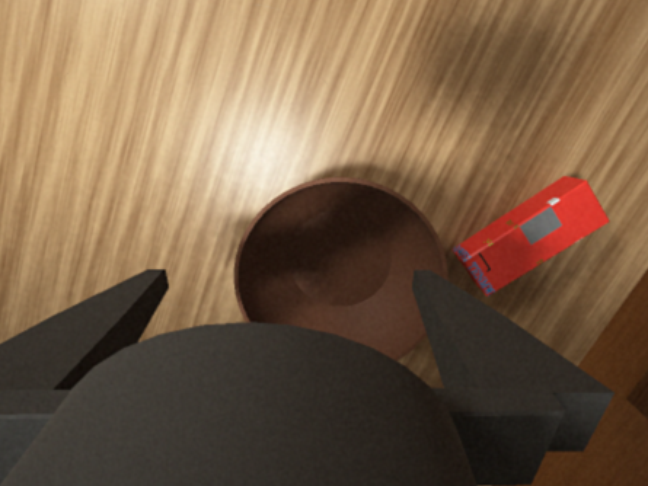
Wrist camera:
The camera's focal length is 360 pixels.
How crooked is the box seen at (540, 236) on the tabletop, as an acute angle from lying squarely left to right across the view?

37°

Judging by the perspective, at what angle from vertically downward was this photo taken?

17°

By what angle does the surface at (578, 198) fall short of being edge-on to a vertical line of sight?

89°

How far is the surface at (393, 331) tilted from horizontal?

63°

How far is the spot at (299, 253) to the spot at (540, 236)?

12 cm

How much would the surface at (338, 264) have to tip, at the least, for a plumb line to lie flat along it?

90°

